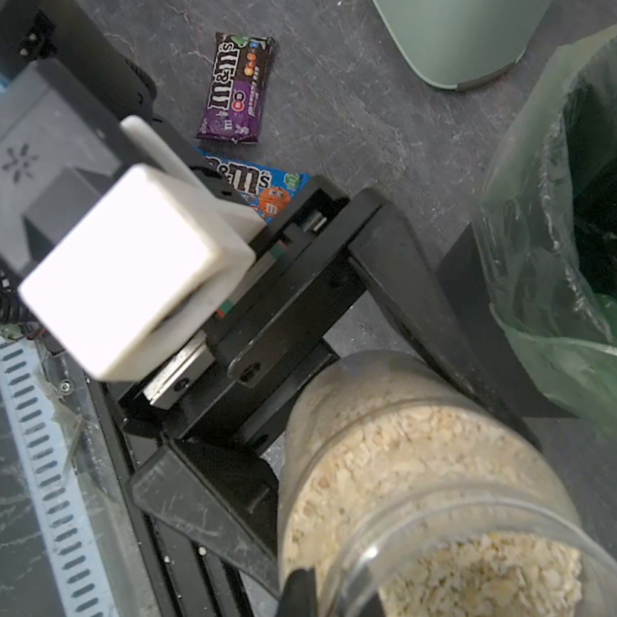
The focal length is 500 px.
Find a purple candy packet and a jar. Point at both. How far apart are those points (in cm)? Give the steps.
Purple candy packet: at (241, 52), depth ≈ 50.3 cm
Jar: at (454, 479), depth ≈ 10.2 cm
Gap in the image plane ≈ 29.6 cm
Depth gap = 50.3 - 10.2 = 40.1 cm
Straight-line distance = sqrt(gap in the image plane^2 + depth gap^2) = sqrt(29.6^2 + 40.1^2) = 49.8 cm
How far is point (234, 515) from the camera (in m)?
0.146
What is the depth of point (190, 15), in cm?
52.9
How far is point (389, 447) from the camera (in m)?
0.115
